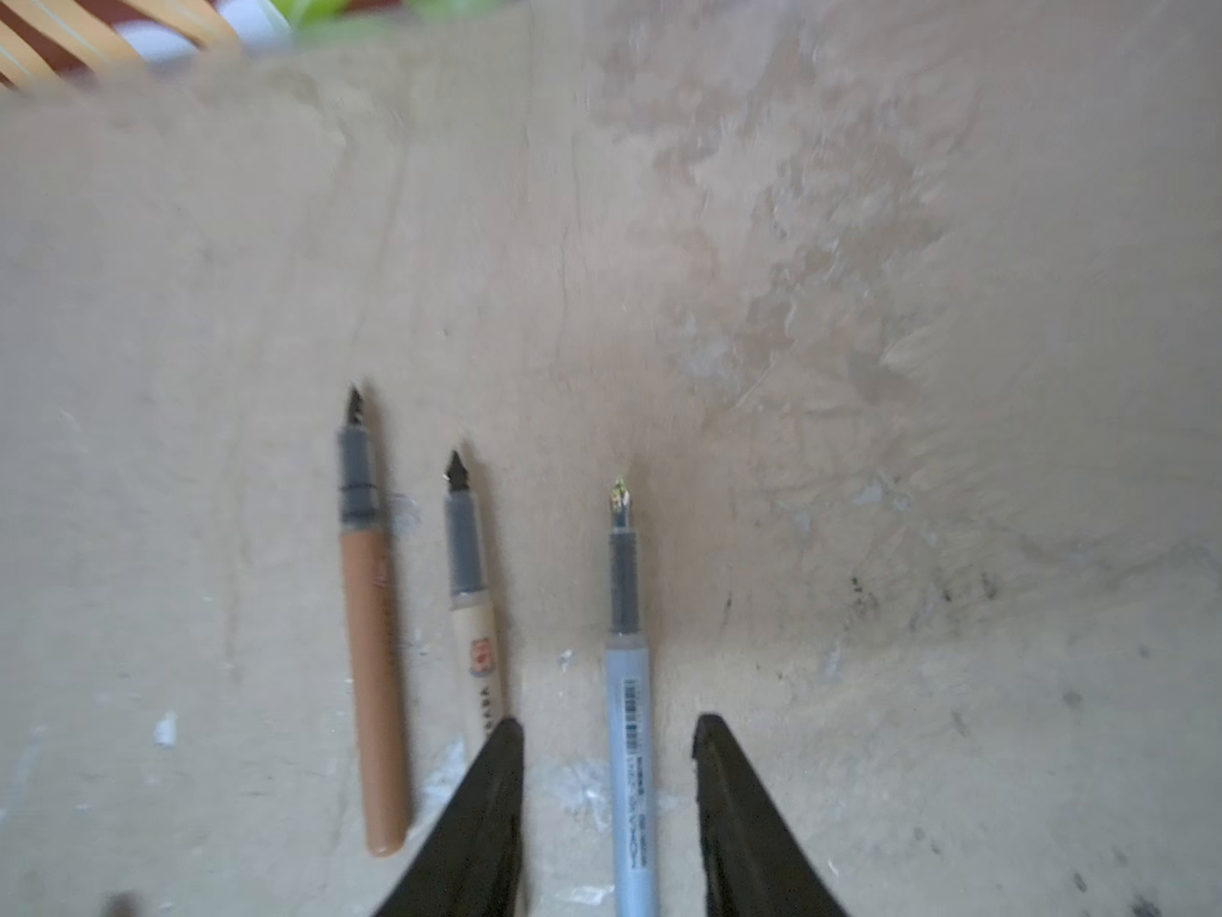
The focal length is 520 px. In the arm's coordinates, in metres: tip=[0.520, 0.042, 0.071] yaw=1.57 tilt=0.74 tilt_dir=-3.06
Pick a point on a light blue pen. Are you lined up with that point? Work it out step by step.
Light blue pen: at (628, 657)
Where the gripper would land if lowered straight down: (611, 705)
Offset right in the picture ≈ 0.004 m
Offset up in the picture ≈ 0.011 m
Picture right, in the arm's axes = (cos(yaw), sin(yaw)) = (cos(1.57), sin(1.57)) = (0.001, 1.000)
Picture up, in the arm's axes = (-sin(yaw), cos(yaw)) = (-1.000, 0.001)
Move = offset right * picture right + offset up * picture up = 0.004 * (0.001, 1.000) + 0.011 * (-1.000, 0.001) = (-0.011, 0.004) m
New position = tip + move = (0.520, 0.042) + (-0.011, 0.004) = (0.509, 0.046) m
Distance to move = sqrt((-0.011)^2 + 0.004^2) = 0.012 m
Lined up (within 0.02 m)? 0.012 < 0.02, so yes
